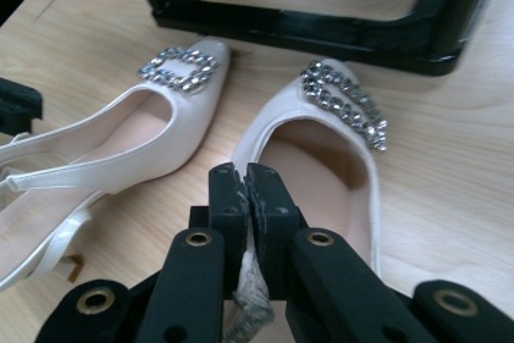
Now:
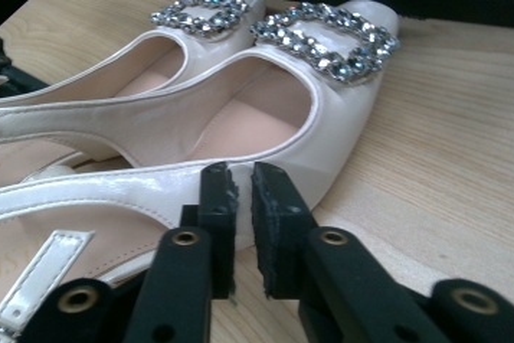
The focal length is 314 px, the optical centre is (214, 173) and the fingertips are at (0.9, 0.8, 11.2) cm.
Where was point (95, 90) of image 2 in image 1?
[94, 131]
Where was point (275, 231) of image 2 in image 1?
[263, 232]
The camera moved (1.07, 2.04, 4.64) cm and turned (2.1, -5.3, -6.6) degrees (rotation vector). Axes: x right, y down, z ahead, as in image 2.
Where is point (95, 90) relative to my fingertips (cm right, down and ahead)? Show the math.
Same point in image 1: (94, 131)
Lens distortion: small
Without the rotation = (94, 131) rotated by (-2.1, 5.3, 6.6) degrees = (131, 132)
Disparity in y = 132 - 90 = 42 px
Pixels from centre = 132 - 173 = -41 px
Depth = (focal length * move down - pixels from centre * move ahead) / disparity = (314 * 2.04 - (-41) * 4.64) / 42 = (640.56 - (-190.24)) / 42 = 830.8 / 42 = 19.8 cm
Right of the camera = (x - centre x) * depth / focal length = (95 - 214) * 19.8 / 314 = -7.5 cm
Down from the camera = (y - centre y) * depth / focal length = (90 - 173) * 19.8 / 314 = -5.2 cm
Offset = (right, down, depth) - fingertips = (-7.5, -5.2, 19.8) - (0.9, 0.8, 11.2) = (-8.4, -6.0, 8.6) cm
Would the fingertips close on that exact spot? no
